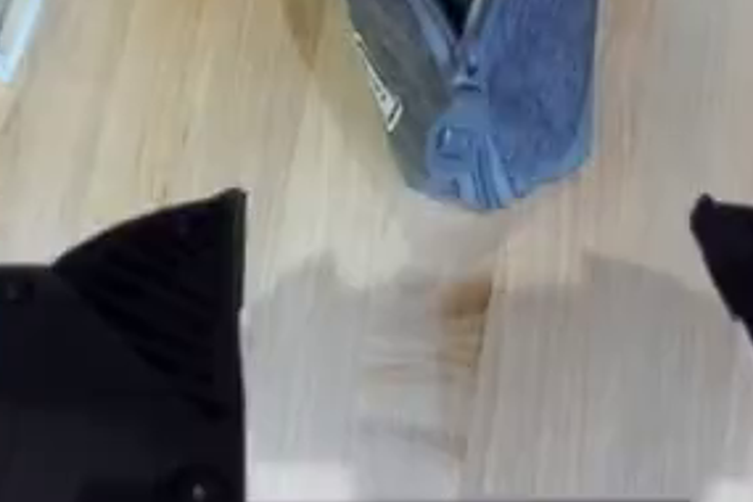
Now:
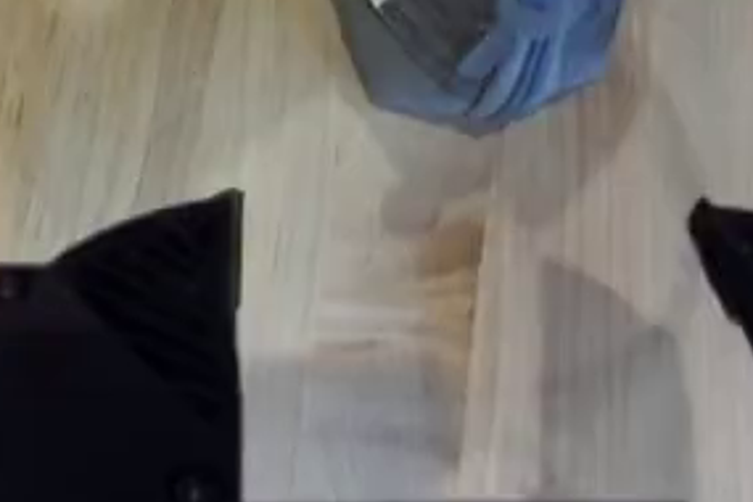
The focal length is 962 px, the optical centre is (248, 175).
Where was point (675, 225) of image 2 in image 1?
[646, 281]
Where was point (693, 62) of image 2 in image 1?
[673, 145]
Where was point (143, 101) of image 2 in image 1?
[246, 190]
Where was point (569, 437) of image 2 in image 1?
[549, 441]
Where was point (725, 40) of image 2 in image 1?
[703, 126]
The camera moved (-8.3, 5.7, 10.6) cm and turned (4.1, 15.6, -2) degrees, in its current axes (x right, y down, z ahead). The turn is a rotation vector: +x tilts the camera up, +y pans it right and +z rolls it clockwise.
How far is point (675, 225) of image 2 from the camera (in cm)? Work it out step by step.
In image 1: (646, 281)
Lens distortion: small
With the camera's turn undone = (646, 281) rotated by (-4.1, -15.6, 2) degrees = (362, 351)
Shift in x = 362 − 675 = -313 px
Pixels from centre = 362 − 248 = 114 px
Depth = (focal length × move right − pixels from centre × move ahead) ÷ shift = (962 × (-8.3) − 114 × 10.6) ÷ (-313) = (-7984.6 − 1208.4) ÷ (-313) = -9193 ÷ (-313) = 29.4 cm
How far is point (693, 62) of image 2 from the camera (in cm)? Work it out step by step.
In image 1: (673, 145)
Lens distortion: small
With the camera's turn undone = (673, 145) rotated by (-4.1, -15.6, 2) degrees = (387, 223)
Shift in x = 387 − 693 = -306 px
Pixels from centre = 387 − 248 = 139 px
Depth = (focal length × move right − pixels from centre × move ahead) ÷ shift = (962 × (-8.3) − 139 × 10.6) ÷ (-306) = (-7984.6 − 1473.4) ÷ (-306) = -9458 ÷ (-306) = 30.9 cm
